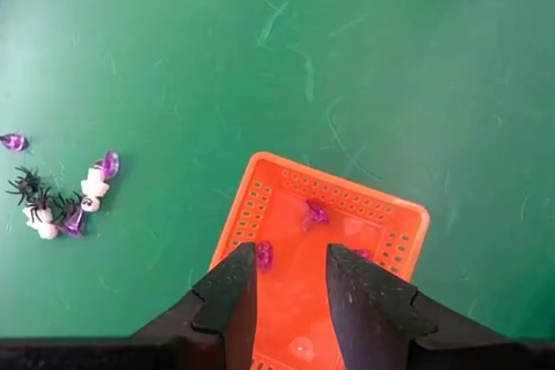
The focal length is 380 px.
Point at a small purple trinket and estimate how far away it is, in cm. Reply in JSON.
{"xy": [267, 246], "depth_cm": 28.3}
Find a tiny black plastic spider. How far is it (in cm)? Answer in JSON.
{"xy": [27, 183], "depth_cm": 32.8}
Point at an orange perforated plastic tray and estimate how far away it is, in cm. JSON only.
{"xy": [379, 223], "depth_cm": 26.4}
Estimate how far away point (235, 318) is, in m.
0.066
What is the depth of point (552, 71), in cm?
26.4
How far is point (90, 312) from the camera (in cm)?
31.0
